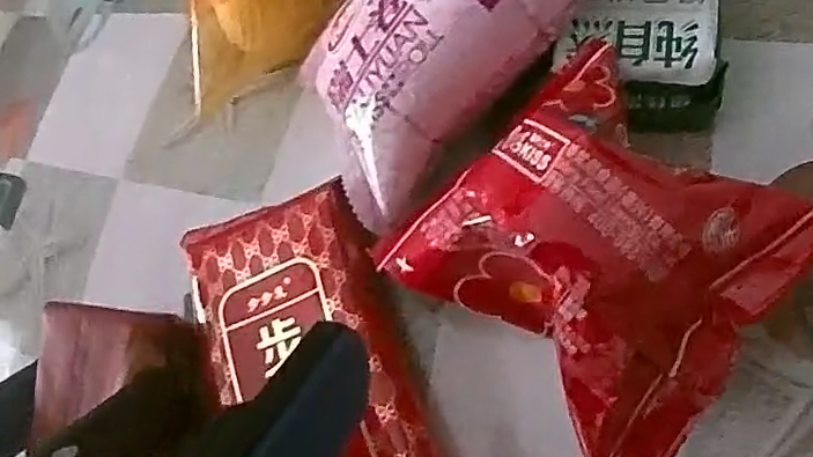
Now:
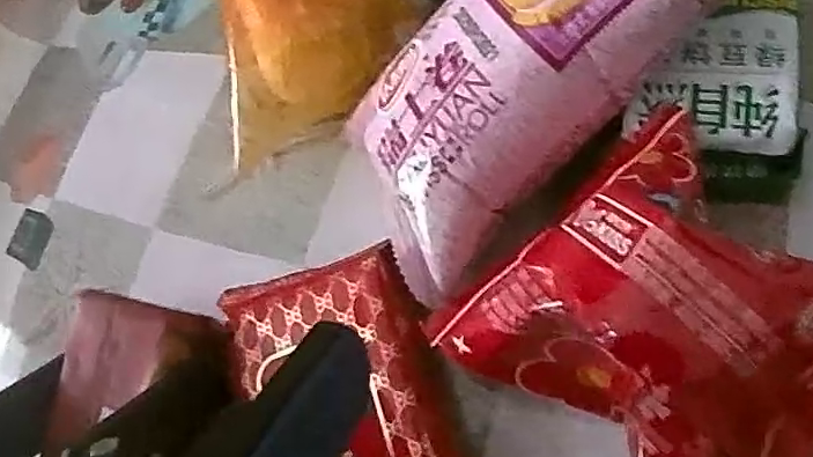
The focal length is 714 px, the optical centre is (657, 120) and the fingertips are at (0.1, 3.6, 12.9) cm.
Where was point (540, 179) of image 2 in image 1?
[476, 111]
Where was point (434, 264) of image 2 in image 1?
[379, 193]
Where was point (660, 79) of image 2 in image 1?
[588, 16]
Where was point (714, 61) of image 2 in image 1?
out of view
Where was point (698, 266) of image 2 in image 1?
[609, 177]
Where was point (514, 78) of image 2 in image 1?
[449, 16]
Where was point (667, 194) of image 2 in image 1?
[585, 115]
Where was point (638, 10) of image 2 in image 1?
out of view
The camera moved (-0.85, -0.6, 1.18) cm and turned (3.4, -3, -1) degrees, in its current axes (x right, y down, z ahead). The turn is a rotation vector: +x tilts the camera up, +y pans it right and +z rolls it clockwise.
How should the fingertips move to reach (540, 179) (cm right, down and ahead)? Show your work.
Match in image 1: (476, 111)
Lens distortion: small
Without the rotation = (476, 111) rotated by (-3.4, 3, 1) degrees = (515, 150)
Parallax in y = 150 - 179 = -29 px
Pixels from centre = 150 - 120 = 30 px
Depth = (focal length * move down - pixels from centre * move ahead) / parallax = (714 * (-0.6) - 30 * 1.18) / (-29) = (-428.4 - 35.4) / (-29) = -463.8 / (-29) = 16.0 cm
Right of the camera = (x - centre x) * depth / focal length = (540 - 657) * 16.0 / 714 = -2.6 cm
Down from the camera = (y - centre y) * depth / focal length = (179 - 120) * 16.0 / 714 = 1.3 cm
From the fingertips = (right, down, depth) - fingertips = (-2.6, 1.3, 16.0) - (0.1, 3.6, 12.9) = (-2.7, -2.3, 3.1) cm
Between the fingers? no
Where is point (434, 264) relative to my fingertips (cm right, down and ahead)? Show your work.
Match in image 1: (379, 193)
Lens distortion: too large to triangulate
Estimated depth ≈ 14.9 cm
Right of the camera ≈ -4.9 cm
Down from the camera ≈ 3.2 cm
From the fingertips = (right, down, depth) - fingertips = (-4.9, 3.2, 14.9) - (0.1, 3.6, 12.9) = (-5.0, -0.4, 2.0) cm
Between the fingers? no
